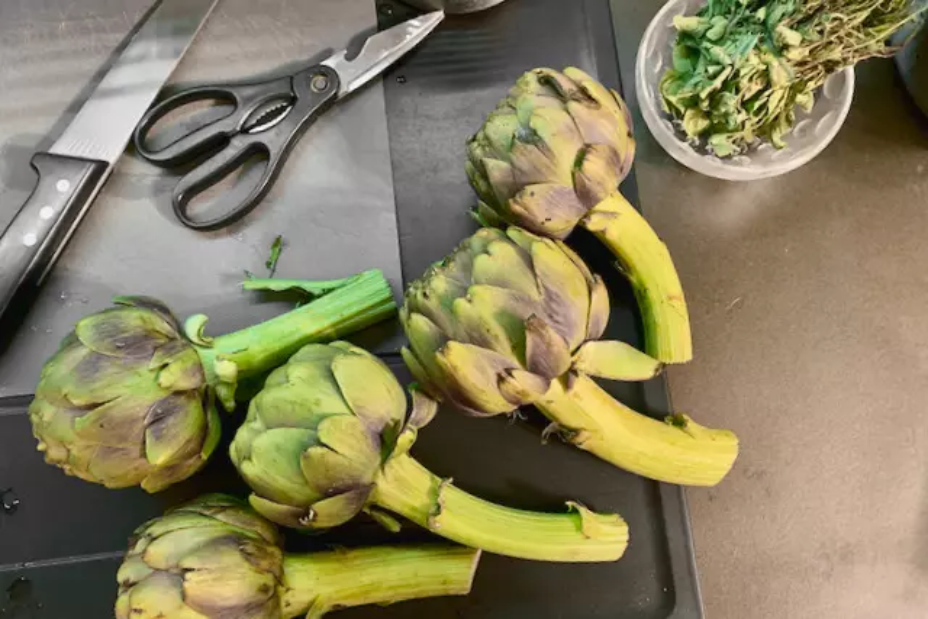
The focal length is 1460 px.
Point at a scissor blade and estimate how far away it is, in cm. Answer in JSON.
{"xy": [382, 51], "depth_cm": 91.6}
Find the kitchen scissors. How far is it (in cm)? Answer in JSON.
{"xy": [264, 122], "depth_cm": 90.4}
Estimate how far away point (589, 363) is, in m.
0.804
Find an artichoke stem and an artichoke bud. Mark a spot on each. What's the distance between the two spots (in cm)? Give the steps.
Artichoke stem: at (496, 518), depth ≈ 82.2 cm
Artichoke bud: at (500, 319), depth ≈ 76.9 cm
Gap across the image ≈ 11.2 cm
Depth gap = 82.2 - 76.9 = 5.3 cm
Total distance = sqrt(gap across the image^2 + depth gap^2) = sqrt(11.2^2 + 5.3^2) = 12.4 cm
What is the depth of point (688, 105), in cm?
89.5
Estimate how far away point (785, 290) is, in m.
0.942
